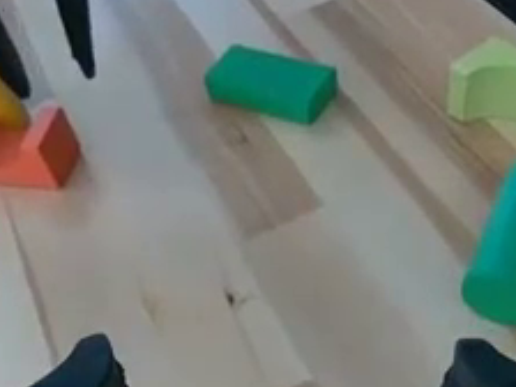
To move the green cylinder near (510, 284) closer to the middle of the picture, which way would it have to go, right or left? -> left
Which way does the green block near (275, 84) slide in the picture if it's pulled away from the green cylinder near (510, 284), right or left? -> left
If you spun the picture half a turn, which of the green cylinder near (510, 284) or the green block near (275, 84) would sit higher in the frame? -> the green cylinder
